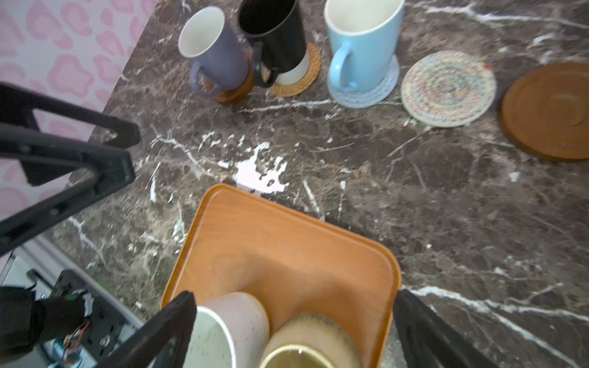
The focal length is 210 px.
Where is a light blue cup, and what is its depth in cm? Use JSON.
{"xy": [365, 46], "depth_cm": 22.5}
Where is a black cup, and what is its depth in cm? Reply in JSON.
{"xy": [285, 37], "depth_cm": 27.3}
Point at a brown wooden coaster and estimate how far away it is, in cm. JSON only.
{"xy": [283, 91], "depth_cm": 35.9}
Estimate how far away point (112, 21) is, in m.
0.55
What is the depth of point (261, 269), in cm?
29.6
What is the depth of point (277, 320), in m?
0.27
